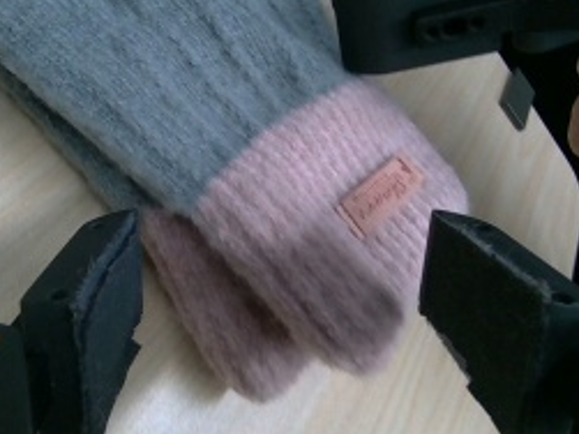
the point at x=501, y=278 camera distance = 3 in
the pink cuff at x=305, y=250 camera distance = 5 in
the point at x=384, y=252 camera distance = 5 in
the small tan label at x=381, y=195 camera distance = 5 in
the point at x=476, y=388 camera distance = 3 in
